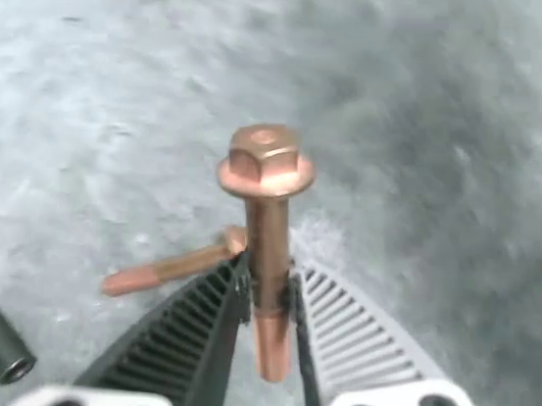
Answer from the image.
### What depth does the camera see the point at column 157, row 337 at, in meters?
0.095 meters

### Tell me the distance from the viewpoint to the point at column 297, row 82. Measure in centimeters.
21.8 centimeters

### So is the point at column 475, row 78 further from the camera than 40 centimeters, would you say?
no

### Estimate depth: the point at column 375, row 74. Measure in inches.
8.3 inches

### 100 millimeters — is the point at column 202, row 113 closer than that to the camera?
no

